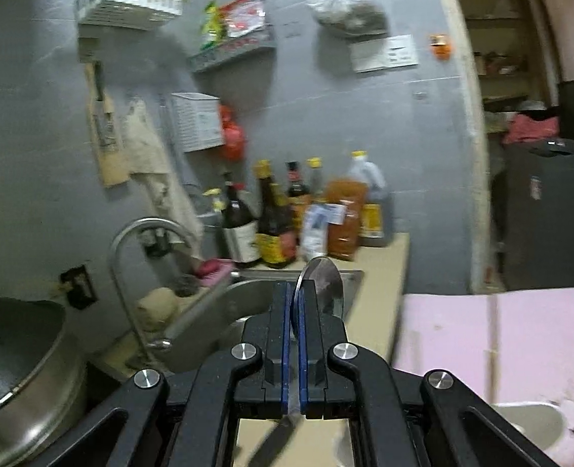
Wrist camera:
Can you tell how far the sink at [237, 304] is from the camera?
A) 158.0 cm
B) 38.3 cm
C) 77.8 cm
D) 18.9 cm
C

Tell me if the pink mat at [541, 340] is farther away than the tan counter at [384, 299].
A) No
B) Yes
A

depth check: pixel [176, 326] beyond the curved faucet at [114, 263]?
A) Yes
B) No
A

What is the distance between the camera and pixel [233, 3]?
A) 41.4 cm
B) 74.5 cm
B

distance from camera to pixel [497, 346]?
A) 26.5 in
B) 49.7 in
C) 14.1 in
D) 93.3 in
C

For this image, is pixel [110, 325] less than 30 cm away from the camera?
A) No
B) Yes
A

